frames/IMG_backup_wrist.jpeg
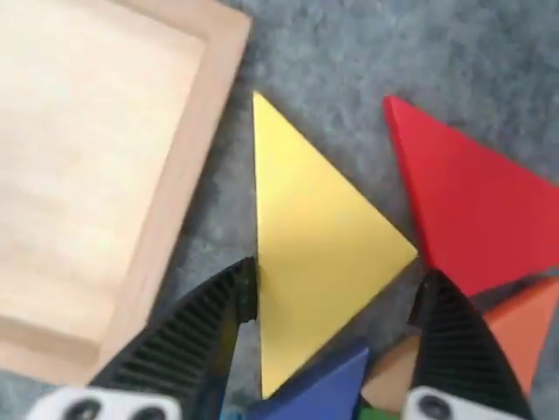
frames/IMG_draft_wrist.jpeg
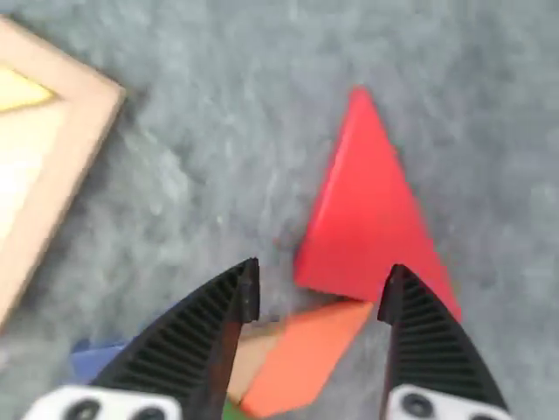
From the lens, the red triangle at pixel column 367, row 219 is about 0.13 m away.
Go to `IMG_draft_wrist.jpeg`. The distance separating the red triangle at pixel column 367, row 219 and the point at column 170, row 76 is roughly 0.08 m.
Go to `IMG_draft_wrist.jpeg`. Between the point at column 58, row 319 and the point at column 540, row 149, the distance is 0.18 m.
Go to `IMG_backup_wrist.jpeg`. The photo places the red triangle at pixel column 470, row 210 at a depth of 0.12 m.
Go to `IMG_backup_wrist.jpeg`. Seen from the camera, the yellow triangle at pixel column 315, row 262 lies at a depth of 0.12 m.
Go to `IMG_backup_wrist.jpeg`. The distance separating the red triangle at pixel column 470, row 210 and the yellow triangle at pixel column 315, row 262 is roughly 0.05 m.
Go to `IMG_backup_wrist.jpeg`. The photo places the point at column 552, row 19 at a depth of 0.12 m.
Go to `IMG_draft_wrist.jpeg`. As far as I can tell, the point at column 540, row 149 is 0.14 m from the camera.
